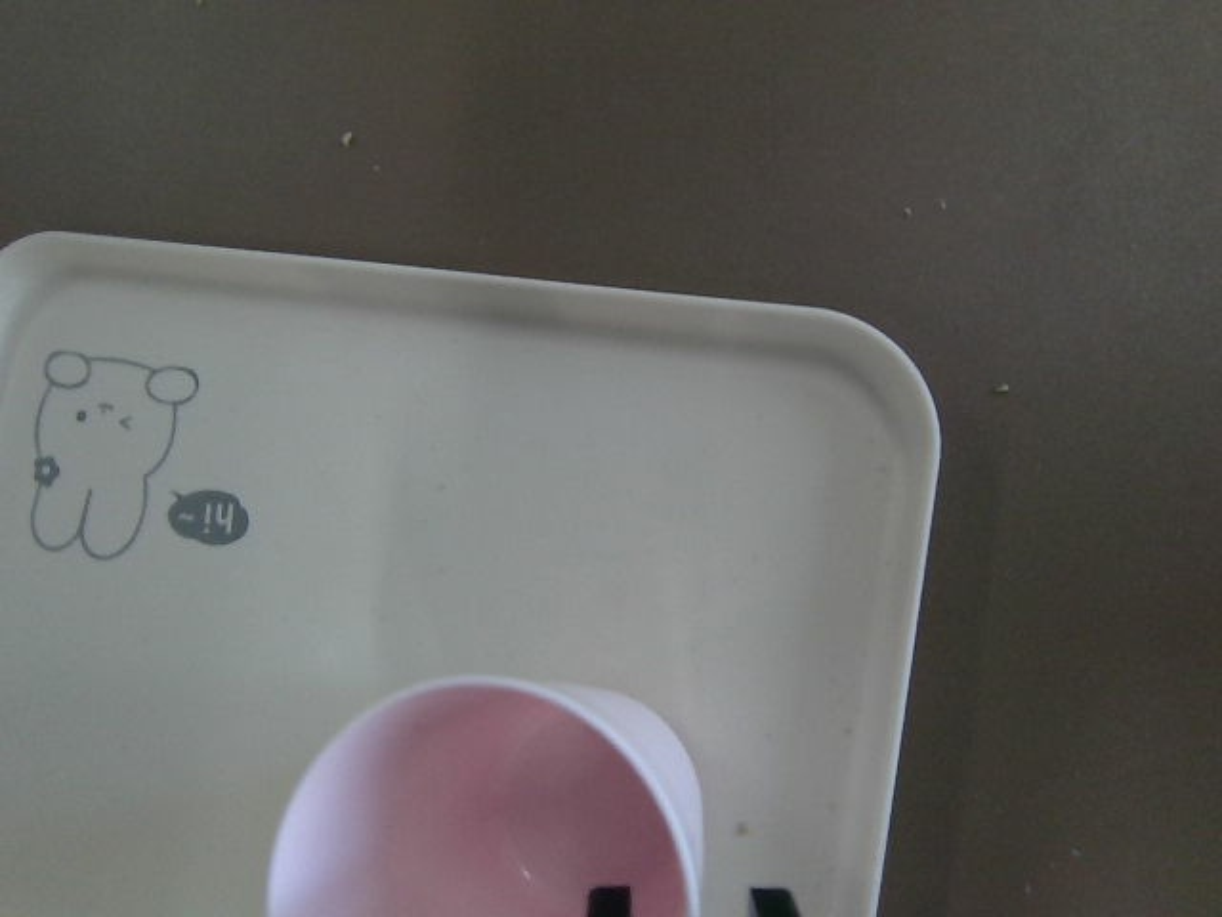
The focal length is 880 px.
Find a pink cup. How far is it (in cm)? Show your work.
Position in the image: (478, 814)
Edge pixels: (293, 797), (701, 797)
Apparent size = 701 - 293 = 408 px
True size: about 9.6 cm
Distance from the camera = focal length * true size / apparent size = 880 * 9.6 / 408 = 20.7 cm
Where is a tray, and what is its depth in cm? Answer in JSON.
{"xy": [478, 478], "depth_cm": 24.9}
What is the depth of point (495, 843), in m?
0.224
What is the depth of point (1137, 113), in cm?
22.6
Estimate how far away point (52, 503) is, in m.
0.281
